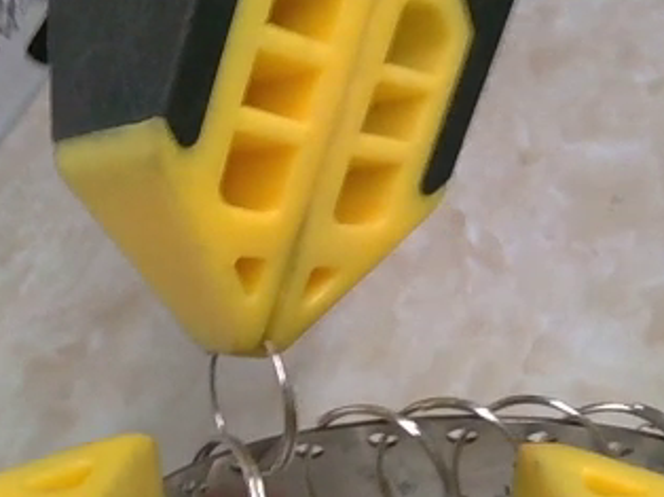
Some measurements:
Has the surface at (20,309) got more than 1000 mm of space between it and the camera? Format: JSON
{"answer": false}
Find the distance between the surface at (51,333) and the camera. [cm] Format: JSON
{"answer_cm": 49.1}
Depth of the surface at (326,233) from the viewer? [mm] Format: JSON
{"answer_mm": 118}
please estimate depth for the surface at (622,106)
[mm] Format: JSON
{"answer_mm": 429}
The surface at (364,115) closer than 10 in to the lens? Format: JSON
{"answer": true}
